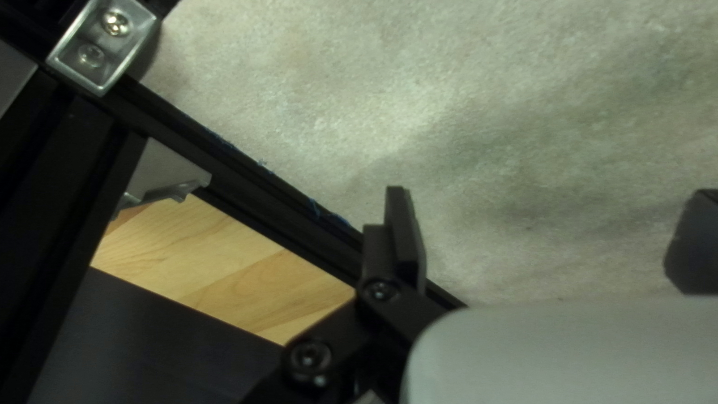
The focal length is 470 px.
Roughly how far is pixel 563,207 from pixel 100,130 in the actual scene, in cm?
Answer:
About 20.2 cm, straight-line.
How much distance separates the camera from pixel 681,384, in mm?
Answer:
About 69 mm from the camera.
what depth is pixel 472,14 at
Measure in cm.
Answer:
Approximately 15.4 cm.
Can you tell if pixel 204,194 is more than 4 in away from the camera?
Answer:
yes
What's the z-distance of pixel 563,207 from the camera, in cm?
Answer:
Around 23.4 cm.
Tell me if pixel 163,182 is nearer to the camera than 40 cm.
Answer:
yes
